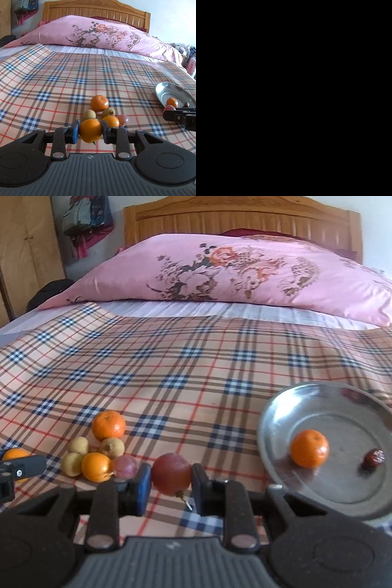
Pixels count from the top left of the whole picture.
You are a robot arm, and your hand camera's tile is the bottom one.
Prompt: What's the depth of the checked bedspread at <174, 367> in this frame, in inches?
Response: 16.7 in.

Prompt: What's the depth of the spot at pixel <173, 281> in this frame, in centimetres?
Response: 76.6 cm.

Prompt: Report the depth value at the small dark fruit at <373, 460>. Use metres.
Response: 0.216 m.

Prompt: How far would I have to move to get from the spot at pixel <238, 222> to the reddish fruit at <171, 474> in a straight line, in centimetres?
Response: 199.8 cm.

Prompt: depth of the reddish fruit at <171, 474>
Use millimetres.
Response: 127 mm.

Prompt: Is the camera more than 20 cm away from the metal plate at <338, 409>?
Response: Yep.

